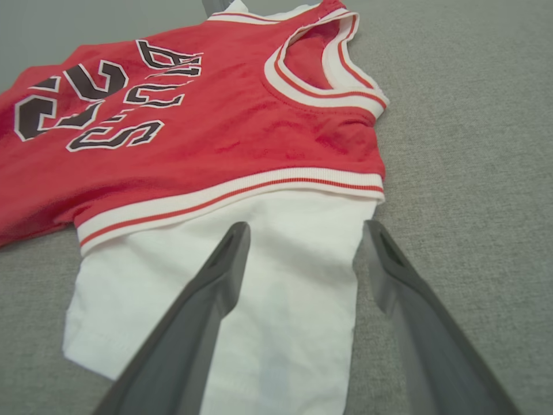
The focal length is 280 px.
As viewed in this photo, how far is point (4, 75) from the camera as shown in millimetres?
763

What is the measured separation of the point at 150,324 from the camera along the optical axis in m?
0.13

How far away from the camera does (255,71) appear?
0.745 ft

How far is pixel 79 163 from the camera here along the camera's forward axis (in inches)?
8.07

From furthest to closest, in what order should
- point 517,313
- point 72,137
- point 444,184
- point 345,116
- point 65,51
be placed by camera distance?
point 65,51
point 72,137
point 345,116
point 444,184
point 517,313

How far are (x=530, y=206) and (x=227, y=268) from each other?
14.5 cm

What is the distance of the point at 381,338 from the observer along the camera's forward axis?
113 millimetres

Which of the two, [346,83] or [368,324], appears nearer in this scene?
[368,324]

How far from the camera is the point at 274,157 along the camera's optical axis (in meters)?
0.17

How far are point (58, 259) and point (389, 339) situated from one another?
179 mm

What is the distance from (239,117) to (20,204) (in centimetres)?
13.9

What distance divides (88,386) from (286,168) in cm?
13.6

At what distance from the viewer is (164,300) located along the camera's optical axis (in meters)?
0.13

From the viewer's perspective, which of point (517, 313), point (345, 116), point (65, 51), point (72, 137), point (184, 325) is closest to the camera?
point (184, 325)

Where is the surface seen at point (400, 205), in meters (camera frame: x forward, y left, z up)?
(0.141, -0.063, 0.001)

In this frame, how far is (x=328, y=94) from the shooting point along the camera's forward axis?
0.608ft

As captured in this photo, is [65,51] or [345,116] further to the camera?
[65,51]

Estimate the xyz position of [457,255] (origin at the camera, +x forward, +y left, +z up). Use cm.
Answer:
(12.3, -8.2, -2.2)

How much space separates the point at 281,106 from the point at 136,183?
10.2 cm

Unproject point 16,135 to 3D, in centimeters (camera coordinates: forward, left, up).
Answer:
(25.2, 22.5, 6.3)

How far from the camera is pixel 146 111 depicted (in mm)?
224

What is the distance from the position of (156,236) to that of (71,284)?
0.182 feet
